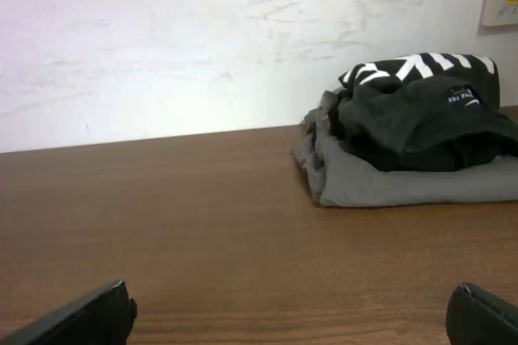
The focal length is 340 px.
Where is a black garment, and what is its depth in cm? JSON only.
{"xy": [420, 123], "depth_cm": 38.9}
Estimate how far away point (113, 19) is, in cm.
51.8
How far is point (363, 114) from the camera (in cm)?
40.0
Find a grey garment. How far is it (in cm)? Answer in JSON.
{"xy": [347, 184], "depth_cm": 38.5}
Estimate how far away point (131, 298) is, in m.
0.311
